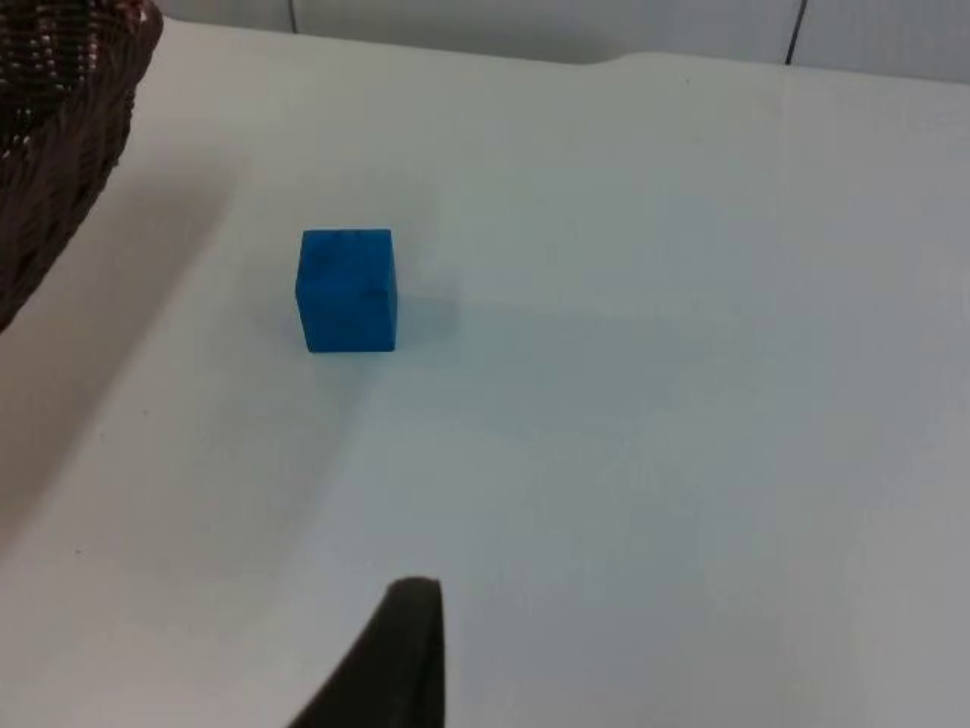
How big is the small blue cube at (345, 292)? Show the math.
True span: about 6.5 cm
Edge pixels: (344, 231), (347, 351)
Span in the image = sqrt((347 - 344)^2 + (351 - 231)^2) = 120 px
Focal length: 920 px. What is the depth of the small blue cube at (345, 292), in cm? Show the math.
Distance from the camera = focal length * true span / span in the image = 920 * 6.5 / 120 = 49.8 cm
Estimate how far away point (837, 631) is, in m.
0.40
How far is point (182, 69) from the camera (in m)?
0.67
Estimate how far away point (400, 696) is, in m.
0.09
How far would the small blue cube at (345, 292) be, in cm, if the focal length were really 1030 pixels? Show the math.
Distance from the camera = focal length * true span / span in the image = 1030 * 6.5 / 120 = 55.8 cm
